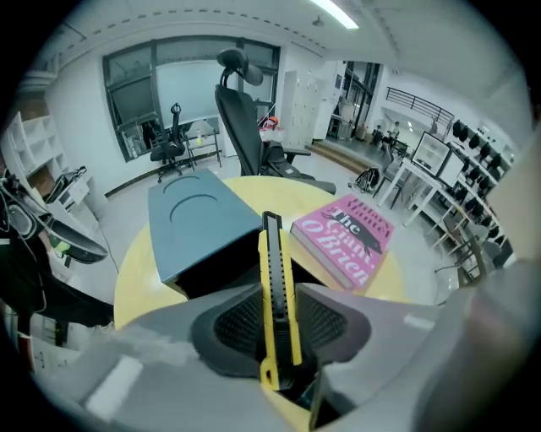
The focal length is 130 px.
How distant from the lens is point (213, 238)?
152 mm

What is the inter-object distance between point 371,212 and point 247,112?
0.71 m

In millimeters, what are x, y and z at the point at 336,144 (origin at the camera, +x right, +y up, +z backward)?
(1658, 1967, -2858)

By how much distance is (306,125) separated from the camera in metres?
2.67

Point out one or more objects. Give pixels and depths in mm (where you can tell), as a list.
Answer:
- box (195,222): 164 mm
- pink book (345,238): 223 mm
- round table (136,263)
- utility knife (275,249)

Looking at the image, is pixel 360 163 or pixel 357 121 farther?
pixel 357 121

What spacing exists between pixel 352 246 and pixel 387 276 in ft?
0.40

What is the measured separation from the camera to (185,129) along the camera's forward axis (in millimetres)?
2056

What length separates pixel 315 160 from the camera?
100.41 inches

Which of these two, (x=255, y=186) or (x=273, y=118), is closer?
(x=255, y=186)

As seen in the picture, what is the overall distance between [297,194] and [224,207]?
232 mm

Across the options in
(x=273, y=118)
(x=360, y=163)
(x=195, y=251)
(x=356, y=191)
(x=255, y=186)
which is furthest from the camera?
(x=273, y=118)

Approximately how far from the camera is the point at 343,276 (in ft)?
0.58

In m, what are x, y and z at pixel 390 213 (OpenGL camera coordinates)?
(1.793, 0.101, -1.542)

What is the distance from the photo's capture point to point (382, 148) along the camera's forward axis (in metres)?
4.23

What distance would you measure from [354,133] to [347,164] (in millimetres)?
3578

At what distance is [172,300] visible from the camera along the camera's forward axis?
15.7 centimetres

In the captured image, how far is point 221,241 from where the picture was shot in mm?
150
